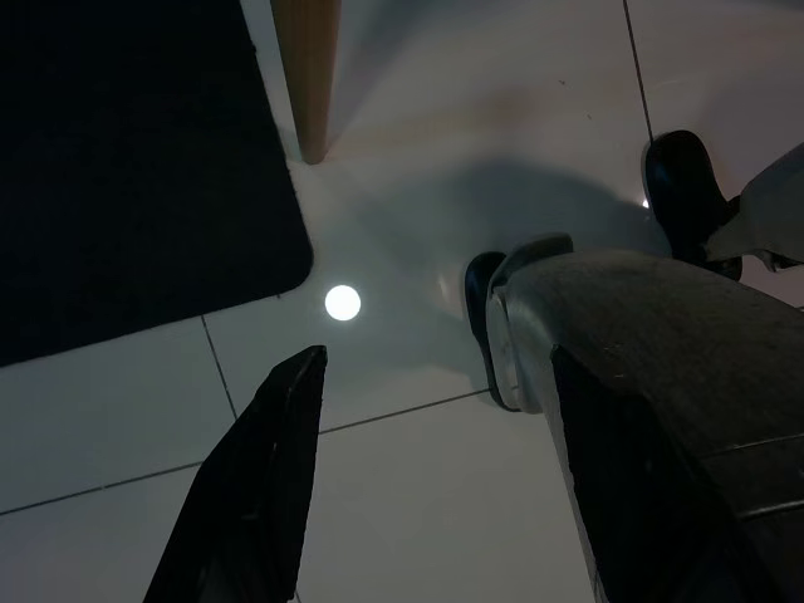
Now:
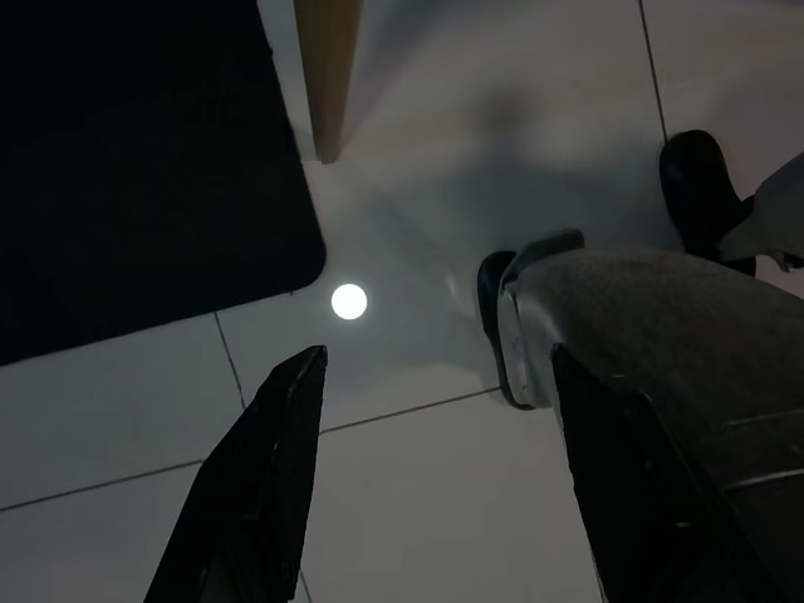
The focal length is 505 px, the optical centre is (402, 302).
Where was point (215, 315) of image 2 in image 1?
[202, 319]
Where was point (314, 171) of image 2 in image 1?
[300, 173]
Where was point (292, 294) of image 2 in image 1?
[279, 297]
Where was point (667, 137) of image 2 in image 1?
[653, 138]
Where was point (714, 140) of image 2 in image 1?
[700, 141]
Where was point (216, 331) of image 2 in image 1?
[203, 334]
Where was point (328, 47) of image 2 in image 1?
[311, 49]
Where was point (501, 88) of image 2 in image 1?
[489, 89]
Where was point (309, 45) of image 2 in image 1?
[292, 48]
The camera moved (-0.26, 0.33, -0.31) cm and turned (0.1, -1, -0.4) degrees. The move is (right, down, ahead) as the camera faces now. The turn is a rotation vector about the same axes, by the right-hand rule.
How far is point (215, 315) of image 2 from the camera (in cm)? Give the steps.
Match in image 1: (202, 319)
Lens distortion: small
Corrected for the turn = (202, 319) rotated by (-0.1, 1, 0.4) degrees = (212, 318)
Parallax in x = 212 - 215 = -3 px, too small to triangulate
Estimated depth ~ 58.1 cm
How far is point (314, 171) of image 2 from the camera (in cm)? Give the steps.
Match in image 1: (300, 173)
Lens distortion: small
Corrected for the turn = (300, 173) rotated by (-0.1, 1, 0.4) degrees = (310, 174)
Parallax in x = 310 - 314 = -4 px, too small to triangulate
Estimated depth ~ 55.7 cm
